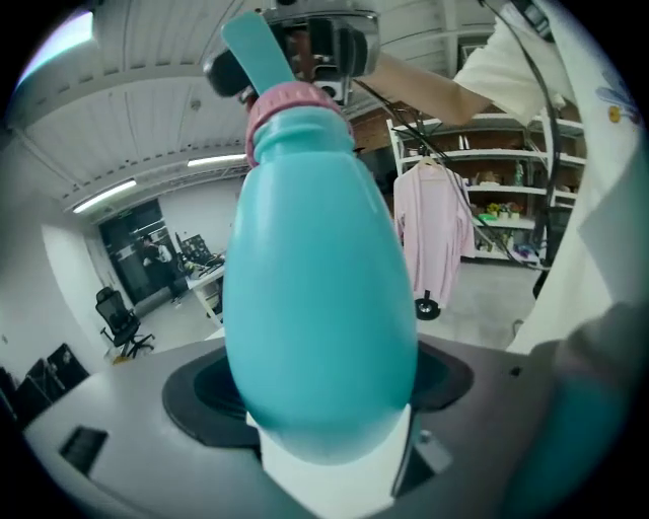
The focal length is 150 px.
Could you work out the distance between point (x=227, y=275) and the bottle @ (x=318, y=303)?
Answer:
0.044 m
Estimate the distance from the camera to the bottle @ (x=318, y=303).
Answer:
0.051 m
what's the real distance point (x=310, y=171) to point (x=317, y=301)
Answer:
0.050 m
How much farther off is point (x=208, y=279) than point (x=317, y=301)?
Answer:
1.326 m
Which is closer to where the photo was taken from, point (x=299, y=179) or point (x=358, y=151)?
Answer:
point (x=299, y=179)
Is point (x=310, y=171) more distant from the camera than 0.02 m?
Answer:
yes
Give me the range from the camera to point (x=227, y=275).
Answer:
0.062 m
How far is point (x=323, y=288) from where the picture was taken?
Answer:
0.052 m
